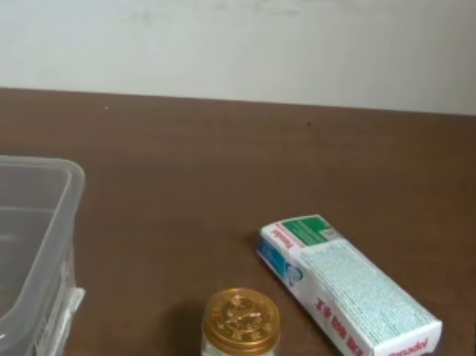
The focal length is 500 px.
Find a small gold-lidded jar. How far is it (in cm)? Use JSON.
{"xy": [241, 323], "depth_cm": 24.8}
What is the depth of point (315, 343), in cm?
30.4
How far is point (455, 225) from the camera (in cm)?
41.7
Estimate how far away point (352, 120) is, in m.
0.592
